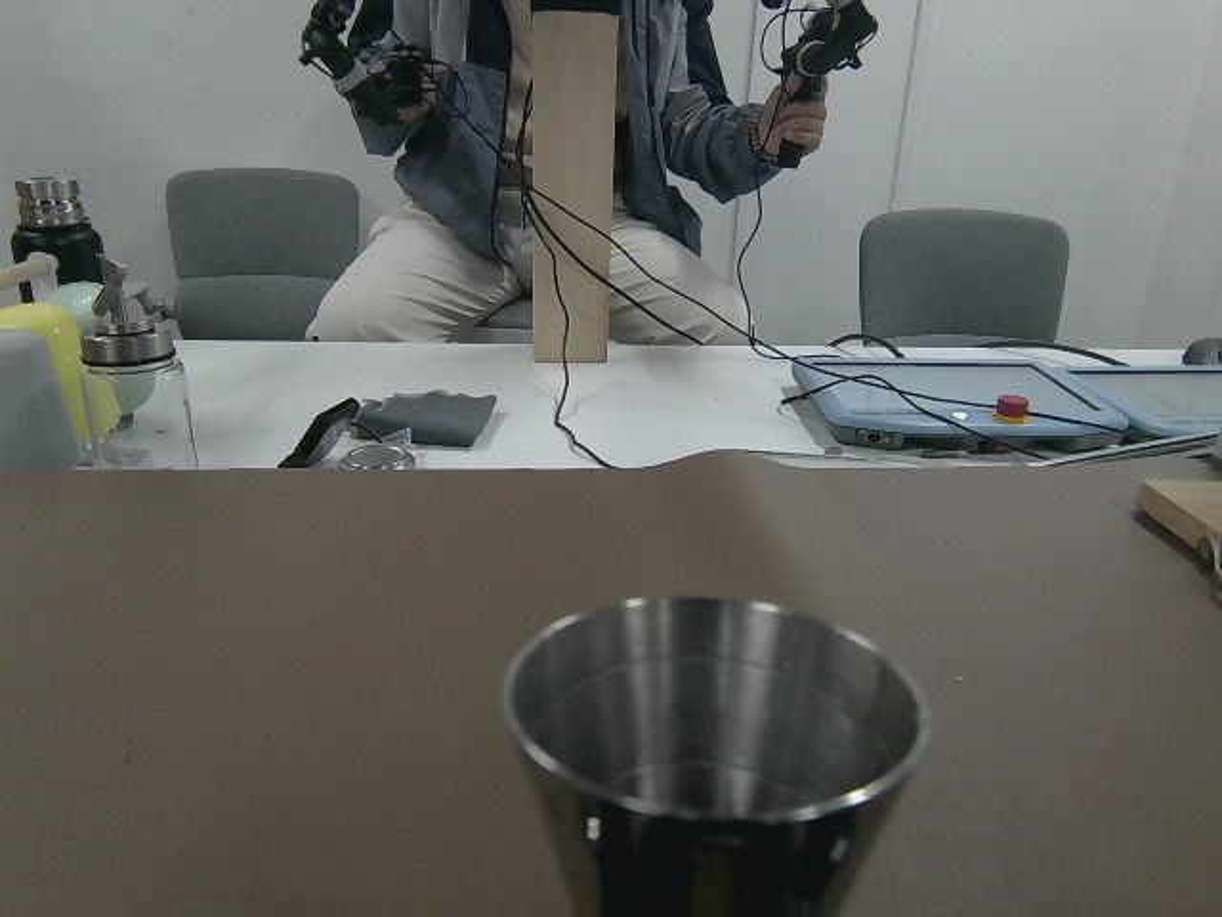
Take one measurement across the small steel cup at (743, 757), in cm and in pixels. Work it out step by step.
Actual span ≈ 8.8 cm
Opposite edges: (522, 757), (919, 757)
Apparent span = 919 − 522 = 397 px
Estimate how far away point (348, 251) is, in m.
2.108
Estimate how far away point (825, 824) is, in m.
0.173
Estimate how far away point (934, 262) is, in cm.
172.7
